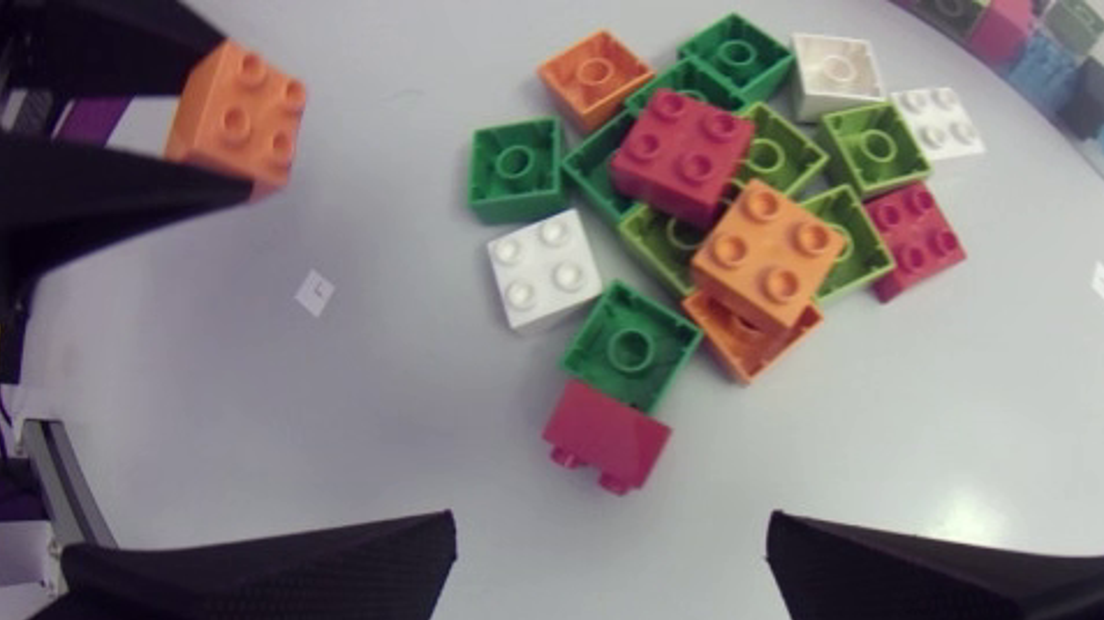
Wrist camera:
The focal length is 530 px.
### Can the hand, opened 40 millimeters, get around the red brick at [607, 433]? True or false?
True.

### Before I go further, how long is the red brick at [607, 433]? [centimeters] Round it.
About 3 centimeters, I think.

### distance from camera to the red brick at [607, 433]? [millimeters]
I'd say 144 millimeters.

